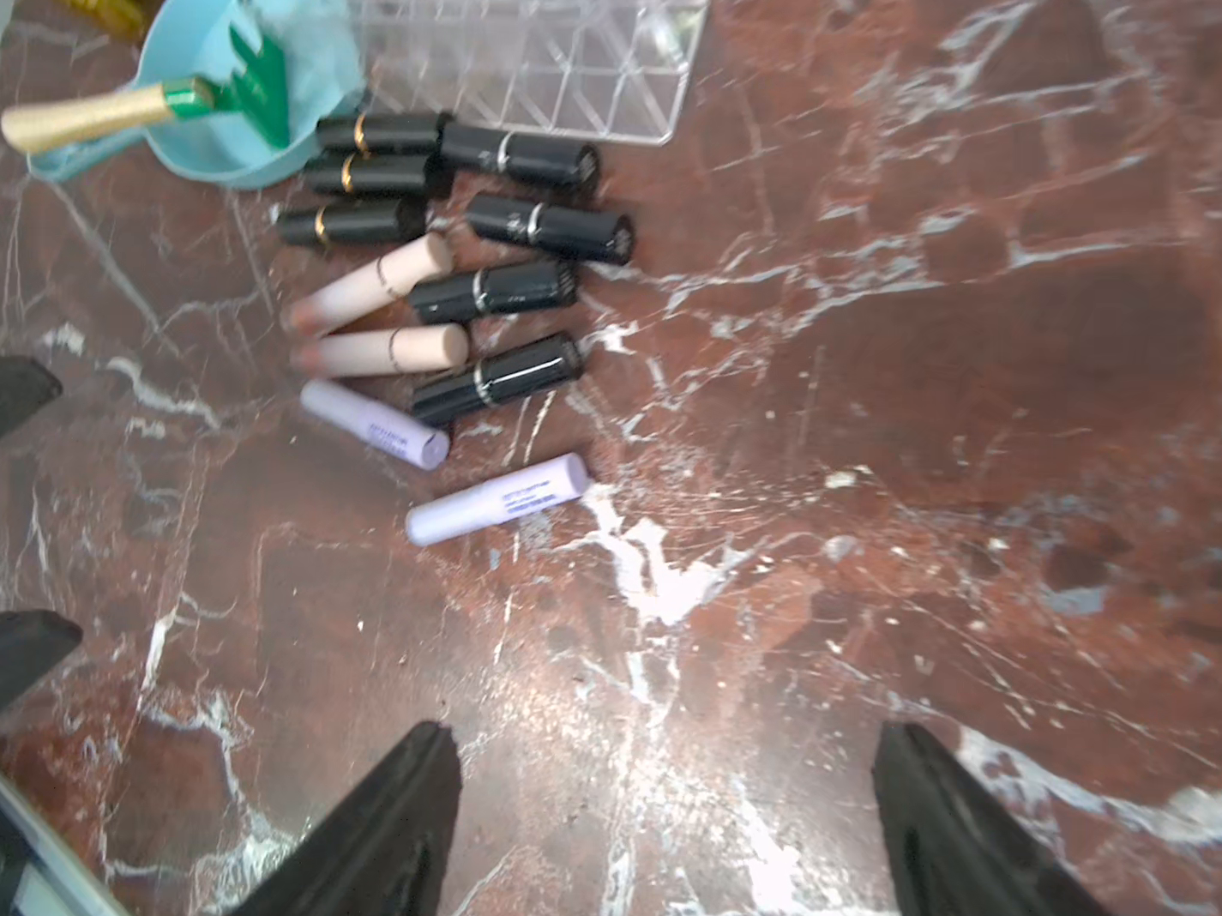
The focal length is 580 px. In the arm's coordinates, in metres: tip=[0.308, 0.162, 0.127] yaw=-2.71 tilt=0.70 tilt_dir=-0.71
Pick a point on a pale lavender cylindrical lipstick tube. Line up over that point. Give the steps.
Pale lavender cylindrical lipstick tube: pixel (554, 481)
Going straight down, the gripper lands at: (779, 623)
Error right in the picture ≈ -0.084 m
Error up in the picture ≈ 0.047 m
Picture right, in the arm's axes = (cos(yaw), sin(yaw)) = (cos(-2.71), sin(-2.71)) = (-0.908, -0.418)
Picture up, in the arm's axes = (-sin(yaw), cos(yaw)) = (0.418, -0.908)
Move = error right × picture right + error up × picture up = -0.084 × (-0.908, -0.418) + 0.047 × (0.418, -0.908) = (0.096, -0.008) m
New position = tip + move = (0.308, 0.162) + (0.096, -0.008) = (0.404, 0.154) m
Length of the move = √(0.096² + (-0.008)²) = 0.096 m
Lined up already (within 0.02 m)? 0.096 ≥ 0.02, so no
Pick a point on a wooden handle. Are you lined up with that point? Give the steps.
Wooden handle: pixel (39, 127)
Going straight down, the gripper lands at: (779, 623)
Error right in the picture ≈ -0.383 m
Error up in the picture ≈ 0.227 m
Picture right, in the arm's axes = (cos(yaw), sin(yaw)) = (cos(-2.71), sin(-2.71)) = (-0.908, -0.418)
Picture up, in the arm's axes = (-sin(yaw), cos(yaw)) = (0.418, -0.908)
Move = error right × picture right + error up × picture up = -0.383 × (-0.908, -0.418) + 0.227 × (0.418, -0.908) = (0.443, -0.046) m
New position = tip + move = (0.308, 0.162) + (0.443, -0.046) = (0.751, 0.116) m
Length of the move = √(0.443² + (-0.046)²) = 0.445 m
Lined up (within 0.02 m)? 0.445 ≥ 0.02, so no
